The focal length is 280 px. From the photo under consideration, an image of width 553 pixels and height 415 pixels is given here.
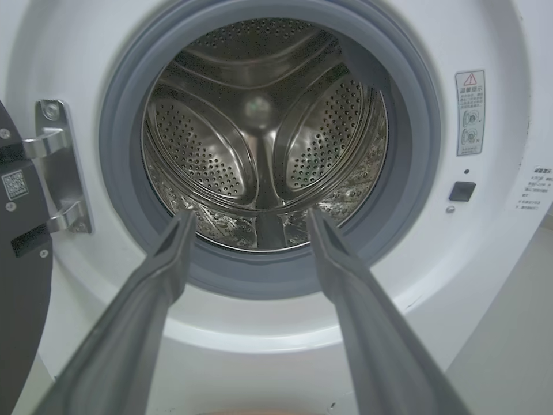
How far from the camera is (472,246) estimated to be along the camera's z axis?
1.101 ft

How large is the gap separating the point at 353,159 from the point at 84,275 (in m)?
0.572

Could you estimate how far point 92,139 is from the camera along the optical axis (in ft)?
0.849

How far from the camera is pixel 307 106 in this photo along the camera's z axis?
633mm

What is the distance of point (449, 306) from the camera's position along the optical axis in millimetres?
376

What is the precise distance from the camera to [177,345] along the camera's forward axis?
1.246 ft

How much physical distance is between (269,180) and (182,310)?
407 mm

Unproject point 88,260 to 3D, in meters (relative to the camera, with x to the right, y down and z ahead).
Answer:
(-0.225, 0.064, 0.326)

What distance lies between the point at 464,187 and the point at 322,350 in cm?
27.5

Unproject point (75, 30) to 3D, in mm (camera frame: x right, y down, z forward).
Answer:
(-166, -146, 214)

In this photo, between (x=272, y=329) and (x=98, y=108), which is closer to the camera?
(x=98, y=108)

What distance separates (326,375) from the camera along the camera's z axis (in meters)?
0.438

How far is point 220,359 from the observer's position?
400 millimetres

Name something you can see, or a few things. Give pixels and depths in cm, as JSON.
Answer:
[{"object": "drum", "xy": [260, 132], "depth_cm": 65.0}]

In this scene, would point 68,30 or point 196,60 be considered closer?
point 68,30

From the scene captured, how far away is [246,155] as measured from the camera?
0.673 metres

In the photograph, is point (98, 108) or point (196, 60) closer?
point (98, 108)

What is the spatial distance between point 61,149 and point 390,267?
0.387 m
